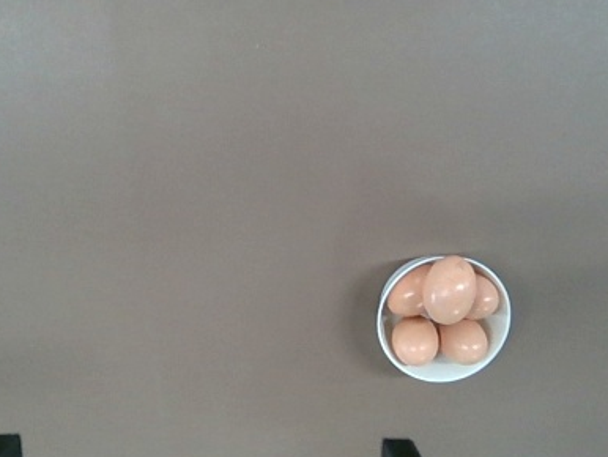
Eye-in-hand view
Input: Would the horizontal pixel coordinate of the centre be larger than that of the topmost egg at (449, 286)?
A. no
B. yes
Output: A.
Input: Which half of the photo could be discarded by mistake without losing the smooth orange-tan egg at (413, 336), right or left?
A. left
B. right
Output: A.
